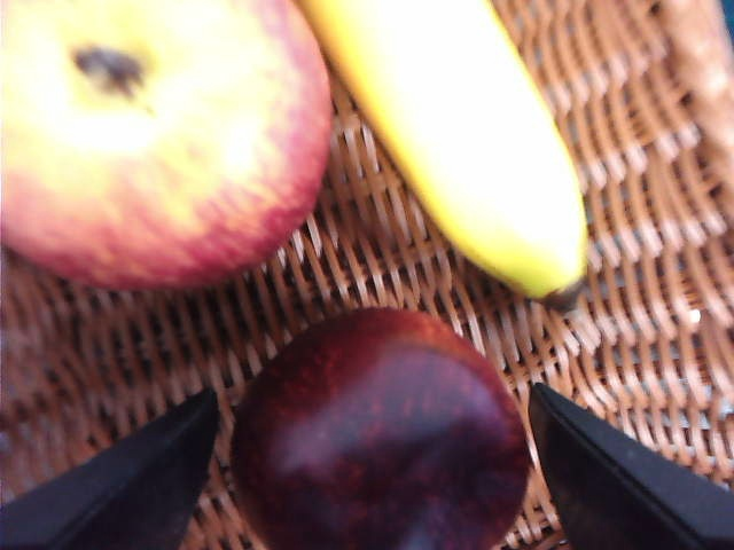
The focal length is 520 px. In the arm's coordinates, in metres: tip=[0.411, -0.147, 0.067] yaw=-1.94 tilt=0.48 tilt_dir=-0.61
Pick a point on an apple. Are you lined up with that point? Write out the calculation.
Apple: pixel (379, 440)
Going straight down, the gripper lands at: (379, 400)
Error right in the image: about -0.003 m
Error up in the image: about -0.002 m
Image right, in the arm's axes = (cos(yaw), sin(yaw)) = (cos(-1.94), sin(-1.94)) = (-0.361, -0.933)
Image up, in the arm's axes = (-sin(yaw), cos(yaw)) = (0.933, -0.361)
Move = error right * image right + error up * image up = -0.003 * (-0.361, -0.933) + (-0.002) * (0.933, -0.361) = (-0.001, 0.004) m
New position = tip + move = (0.411, -0.147) + (-0.001, 0.004) = (0.410, -0.143) m
Distance to move = sqrt((-0.001)^2 + 0.004^2) = 0.004 m
Lined up (within 0.02 m)? 0.004 < 0.02, so yes
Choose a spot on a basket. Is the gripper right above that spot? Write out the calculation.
Basket: pixel (633, 75)
Going straight down, the gripper lands at: (379, 400)
Error right in the image: about 0.057 m
Error up in the image: about 0.076 m
Image right, in the arm's axes = (cos(yaw), sin(yaw)) = (cos(-1.94), sin(-1.94)) = (-0.361, -0.933)
Image up, in the arm's axes = (-sin(yaw), cos(yaw)) = (0.933, -0.361)
Move = error right * image right + error up * image up = 0.057 * (-0.361, -0.933) + 0.076 * (0.933, -0.361) = (0.050, -0.081) m
New position = tip + move = (0.411, -0.147) + (0.050, -0.081) = (0.461, -0.228) m
Distance to move = sqrt(0.050^2 + (-0.081)^2) = 0.095 m
Lined up (within 0.02 m)? 0.095 >= 0.02, so no
